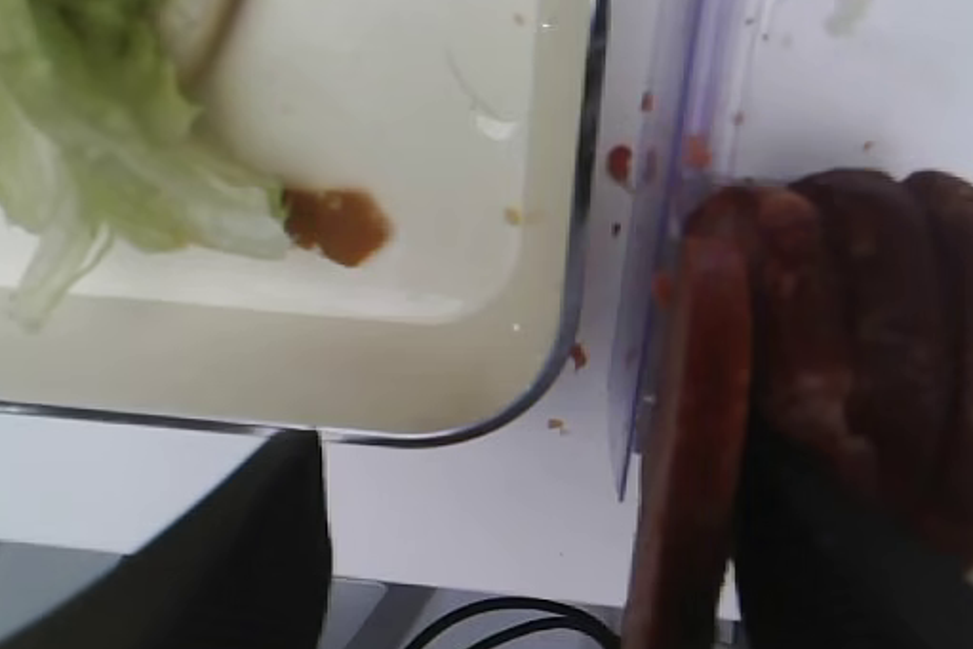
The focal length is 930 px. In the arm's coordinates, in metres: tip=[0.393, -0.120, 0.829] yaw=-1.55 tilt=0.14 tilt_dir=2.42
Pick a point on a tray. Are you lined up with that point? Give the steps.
Tray: at (454, 67)
Spot straight below the gripper: (554, 340)
Error right in the picture: about -0.020 m
Error up in the picture: about 0.039 m
Picture right, in the arm's axes = (cos(yaw), sin(yaw)) = (cos(-1.55), sin(-1.55)) = (0.021, -1.000)
Picture up, in the arm's axes = (-sin(yaw), cos(yaw)) = (1.000, 0.021)
Move = error right * picture right + error up * picture up = -0.020 * (0.021, -1.000) + 0.039 * (1.000, 0.021) = (0.039, 0.021) m
New position = tip + move = (0.393, -0.120) + (0.039, 0.021) = (0.432, -0.099) m
Length of the move = sqrt(0.039^2 + 0.021^2) = 0.044 m
Lined up (within 0.02 m)? 0.044 >= 0.02, so no
